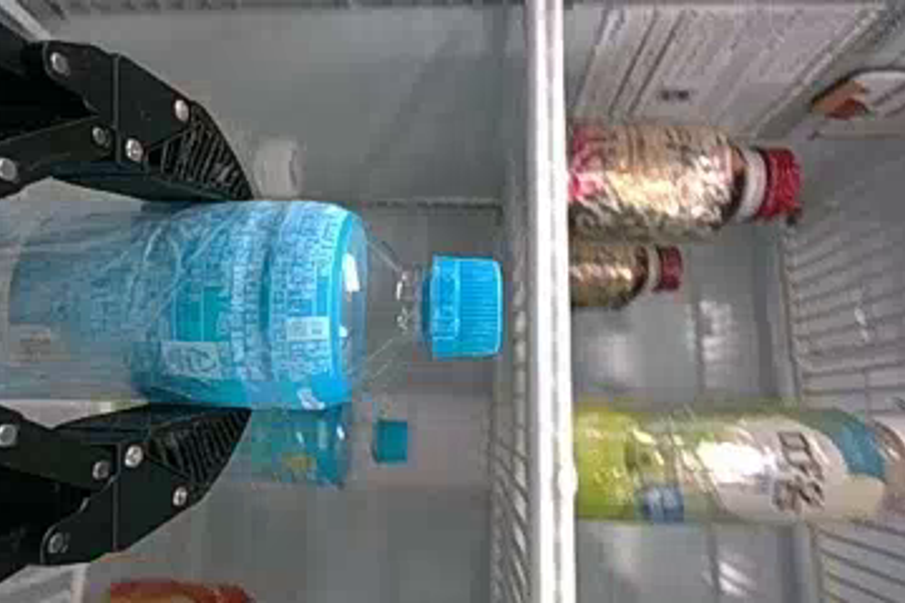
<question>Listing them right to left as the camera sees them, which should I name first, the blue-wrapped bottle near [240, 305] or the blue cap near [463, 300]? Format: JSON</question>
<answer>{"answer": "the blue cap"}</answer>
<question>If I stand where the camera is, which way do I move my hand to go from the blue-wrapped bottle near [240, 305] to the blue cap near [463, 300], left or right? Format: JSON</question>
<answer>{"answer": "right"}</answer>
